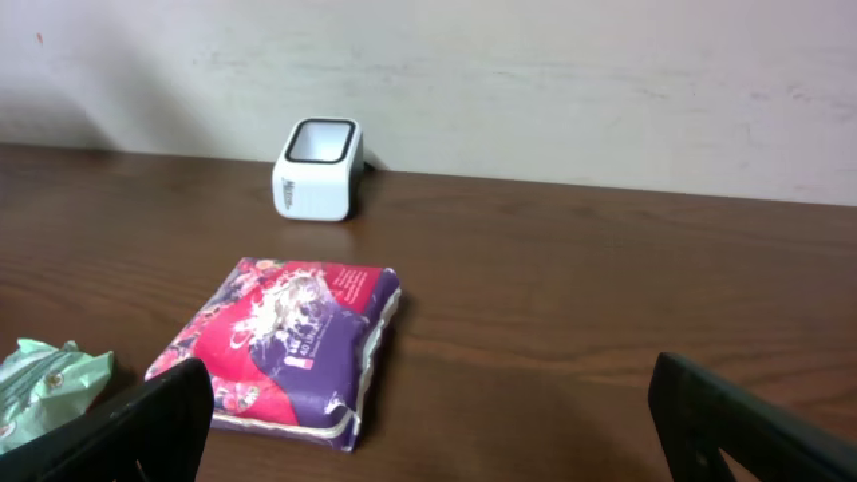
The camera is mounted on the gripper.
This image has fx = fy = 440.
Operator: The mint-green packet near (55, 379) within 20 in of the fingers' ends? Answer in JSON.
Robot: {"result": true}
